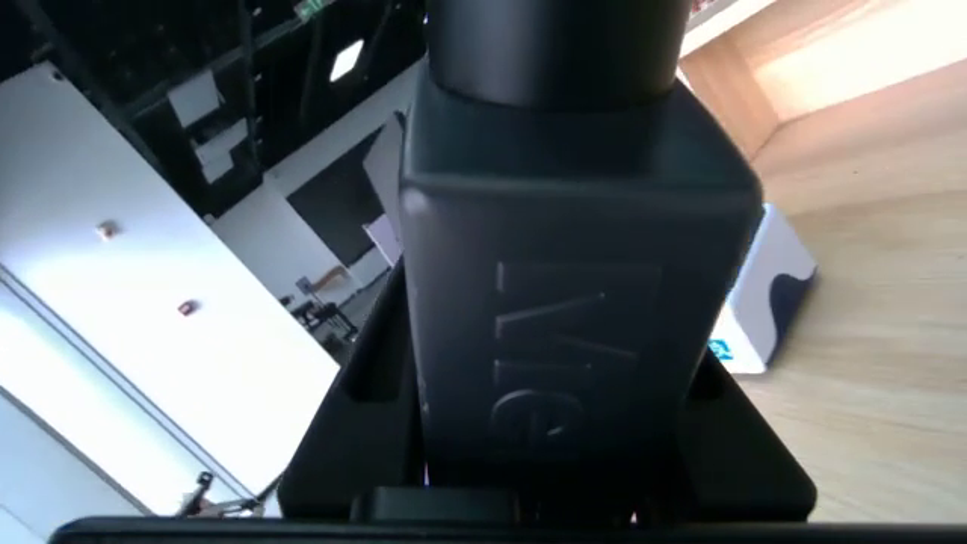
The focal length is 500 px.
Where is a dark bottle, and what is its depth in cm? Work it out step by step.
Location: (582, 194)
Edge pixels: (404, 242), (747, 242)
Apparent size = 747 - 404 = 343 px
Real size ≈ 3.6 cm
Depth = focal length · real size / apparent size = 500 · 3.6 / 343 = 5.2 cm
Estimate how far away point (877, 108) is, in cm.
50.5
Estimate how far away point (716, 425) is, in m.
0.08
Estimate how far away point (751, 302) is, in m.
0.33
